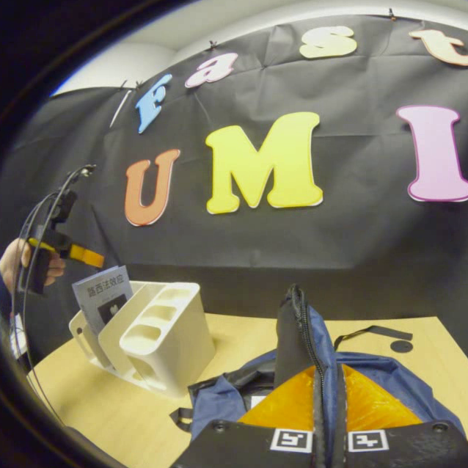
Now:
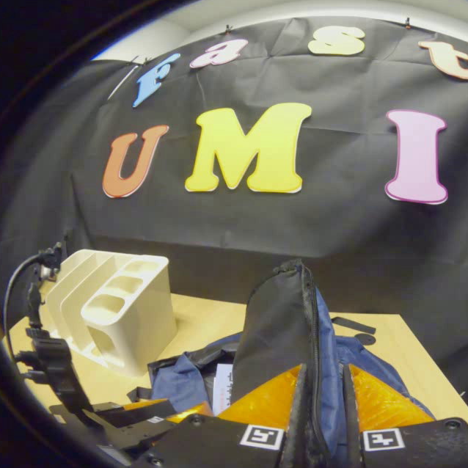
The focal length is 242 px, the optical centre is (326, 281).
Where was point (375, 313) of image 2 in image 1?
[411, 318]
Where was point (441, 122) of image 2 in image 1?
[453, 114]
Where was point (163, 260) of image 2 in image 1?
[195, 287]
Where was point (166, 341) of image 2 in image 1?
[204, 363]
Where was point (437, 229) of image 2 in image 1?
[466, 226]
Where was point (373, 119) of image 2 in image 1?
[384, 118]
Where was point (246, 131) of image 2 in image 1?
[257, 147]
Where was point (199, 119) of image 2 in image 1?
[208, 140]
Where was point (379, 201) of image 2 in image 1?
[403, 204]
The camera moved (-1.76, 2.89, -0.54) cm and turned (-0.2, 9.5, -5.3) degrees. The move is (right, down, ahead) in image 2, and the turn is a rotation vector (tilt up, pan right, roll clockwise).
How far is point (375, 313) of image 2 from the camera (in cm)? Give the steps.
Same point in image 1: (411, 318)
Lens distortion: too large to triangulate
Depth by eye ≈ 70.5 cm
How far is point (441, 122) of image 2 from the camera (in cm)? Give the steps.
Same point in image 1: (453, 114)
Lens distortion: too large to triangulate
Depth by eye ≈ 44.9 cm
